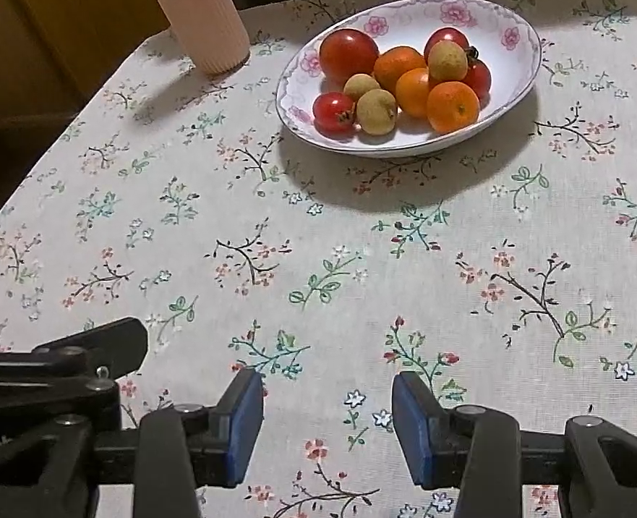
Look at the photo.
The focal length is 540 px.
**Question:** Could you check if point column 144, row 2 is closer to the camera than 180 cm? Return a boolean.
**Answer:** True

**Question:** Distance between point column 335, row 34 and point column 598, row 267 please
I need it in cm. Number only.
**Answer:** 24

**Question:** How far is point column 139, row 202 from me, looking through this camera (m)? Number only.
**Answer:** 0.39

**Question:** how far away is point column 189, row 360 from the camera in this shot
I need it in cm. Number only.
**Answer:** 29

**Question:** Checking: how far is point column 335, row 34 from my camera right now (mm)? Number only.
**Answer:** 359

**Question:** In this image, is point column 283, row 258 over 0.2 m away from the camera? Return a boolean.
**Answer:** True

